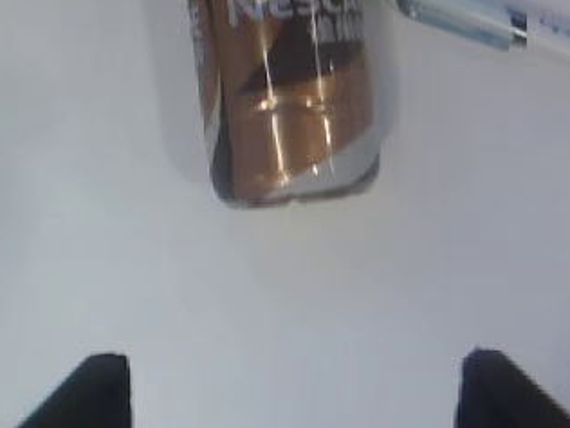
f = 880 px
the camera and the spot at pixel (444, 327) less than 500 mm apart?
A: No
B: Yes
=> B
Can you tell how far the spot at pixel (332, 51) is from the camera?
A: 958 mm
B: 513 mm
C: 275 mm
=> C
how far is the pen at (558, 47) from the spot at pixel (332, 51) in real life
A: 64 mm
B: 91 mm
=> B
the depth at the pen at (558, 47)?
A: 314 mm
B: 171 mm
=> A
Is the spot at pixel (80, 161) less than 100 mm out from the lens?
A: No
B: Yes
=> A
